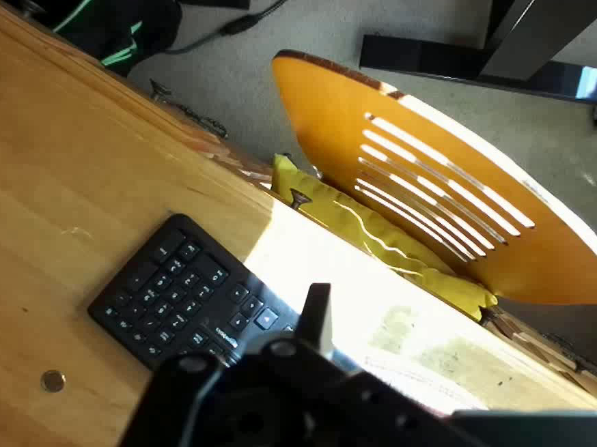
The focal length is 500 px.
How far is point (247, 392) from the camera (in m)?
0.110
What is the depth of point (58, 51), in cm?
51.8
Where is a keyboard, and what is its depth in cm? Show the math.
Pixel: (184, 302)
Endpoints: (146, 366), (240, 262)
Apparent span = sqrt((240 - 146)^2 + (366 - 262)^2) = 140 px
True span ≈ 13.8 cm
Depth = focal length * true span / apparent span = 500 * 13.8 / 140 = 49.3 cm
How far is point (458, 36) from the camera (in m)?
1.249
